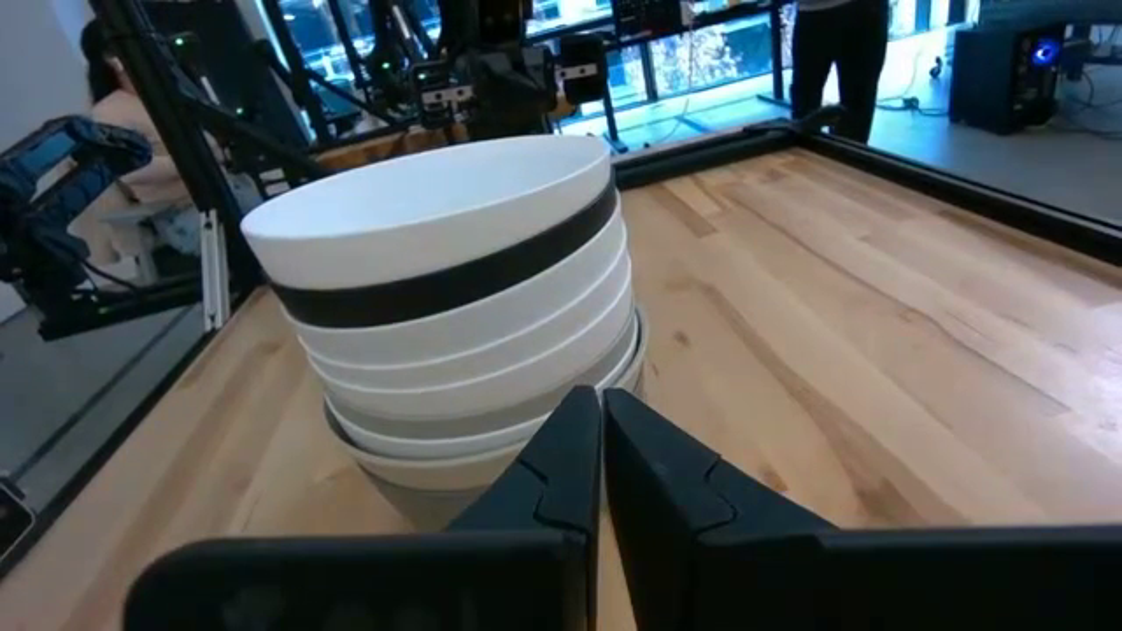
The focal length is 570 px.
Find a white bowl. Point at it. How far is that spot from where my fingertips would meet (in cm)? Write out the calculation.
Where the fingertips would meet: at (613, 409), depth ≈ 10.9 cm
White bowl: at (477, 216), depth ≈ 18.1 cm
Ahead = object depth − fingertip depth = 18.1 − 10.9 = 7.2 cm
Right of the fingertips ≈ -3.6 cm
Down from the fingertips ≈ -4.9 cm
Distance = √(ahead² + right² + down²) = √(7.2² + (-3.6)² + (-4.9)²) = 9.4 cm
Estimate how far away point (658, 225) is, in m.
0.60
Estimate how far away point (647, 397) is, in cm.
35.5
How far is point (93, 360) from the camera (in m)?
2.90
